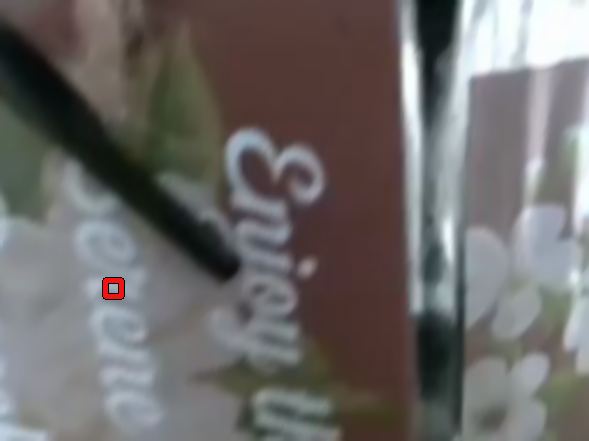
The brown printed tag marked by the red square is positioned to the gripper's left.
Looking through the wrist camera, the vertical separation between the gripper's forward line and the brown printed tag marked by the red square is 3.9 centimeters up.
